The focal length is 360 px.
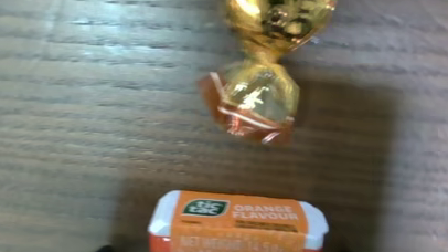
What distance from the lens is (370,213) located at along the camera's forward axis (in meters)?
0.087

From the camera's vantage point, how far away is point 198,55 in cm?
7.5

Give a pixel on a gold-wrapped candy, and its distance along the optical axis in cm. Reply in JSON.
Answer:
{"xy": [273, 16], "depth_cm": 6.3}

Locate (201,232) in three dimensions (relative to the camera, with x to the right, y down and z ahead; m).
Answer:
(-0.005, 0.022, 0.074)

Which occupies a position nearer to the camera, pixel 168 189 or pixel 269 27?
pixel 269 27

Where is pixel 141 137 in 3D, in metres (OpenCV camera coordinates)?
(-0.019, 0.003, 0.082)

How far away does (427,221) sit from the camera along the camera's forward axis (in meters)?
0.088

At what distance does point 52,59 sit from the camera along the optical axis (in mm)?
76

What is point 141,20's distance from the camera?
74 mm

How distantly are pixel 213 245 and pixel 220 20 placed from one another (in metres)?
0.047

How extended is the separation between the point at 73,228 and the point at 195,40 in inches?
2.25

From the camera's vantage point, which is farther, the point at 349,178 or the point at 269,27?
the point at 349,178

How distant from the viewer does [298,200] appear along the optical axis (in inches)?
3.42

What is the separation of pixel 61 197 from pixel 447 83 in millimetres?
93

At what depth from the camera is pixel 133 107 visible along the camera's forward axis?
8.0 centimetres

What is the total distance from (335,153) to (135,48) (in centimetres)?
5.0

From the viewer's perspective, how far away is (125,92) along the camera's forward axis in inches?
3.10

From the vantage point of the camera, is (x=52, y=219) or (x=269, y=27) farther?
(x=52, y=219)
